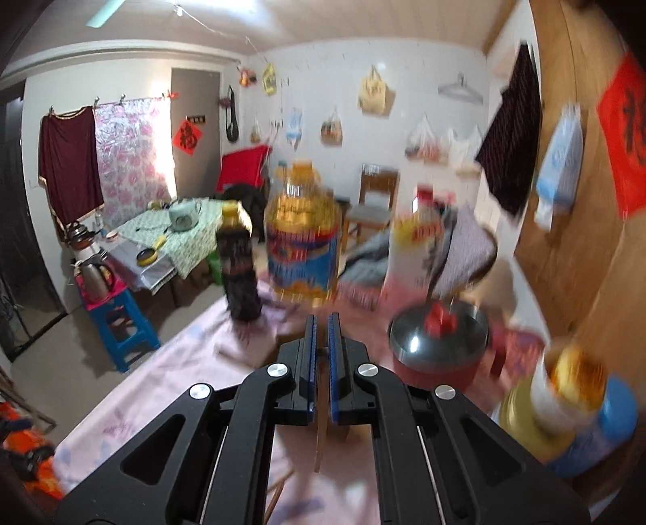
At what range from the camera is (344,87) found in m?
2.02

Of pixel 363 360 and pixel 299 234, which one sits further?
pixel 299 234

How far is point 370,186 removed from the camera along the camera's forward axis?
236.5 cm

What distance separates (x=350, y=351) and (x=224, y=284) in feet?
1.57

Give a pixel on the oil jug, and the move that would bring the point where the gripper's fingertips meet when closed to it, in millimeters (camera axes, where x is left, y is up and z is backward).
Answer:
[303,238], offset (40, 75, -353)

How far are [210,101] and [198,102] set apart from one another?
0.20 m

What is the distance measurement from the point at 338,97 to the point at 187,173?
1855 mm

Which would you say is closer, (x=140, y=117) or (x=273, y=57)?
(x=140, y=117)

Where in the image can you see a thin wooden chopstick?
[320, 440]

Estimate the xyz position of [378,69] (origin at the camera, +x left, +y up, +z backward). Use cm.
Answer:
(-52.3, 178.8, -180.9)

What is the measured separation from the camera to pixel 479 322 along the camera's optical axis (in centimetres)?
33.8

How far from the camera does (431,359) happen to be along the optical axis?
306 mm

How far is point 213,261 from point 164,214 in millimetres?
677

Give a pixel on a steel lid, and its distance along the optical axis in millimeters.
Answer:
(437,335), 333 millimeters

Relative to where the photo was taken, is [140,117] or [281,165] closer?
[140,117]

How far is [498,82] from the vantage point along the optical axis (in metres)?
1.28

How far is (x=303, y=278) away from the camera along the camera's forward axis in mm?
525

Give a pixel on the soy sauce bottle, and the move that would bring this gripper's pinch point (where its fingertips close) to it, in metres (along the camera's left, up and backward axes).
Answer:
(238, 266), offset (0.171, 0.021, -0.351)

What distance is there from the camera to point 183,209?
1473mm

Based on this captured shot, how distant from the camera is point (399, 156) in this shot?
214.8 centimetres

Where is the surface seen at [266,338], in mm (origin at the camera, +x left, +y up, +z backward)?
(123, -171, -507)
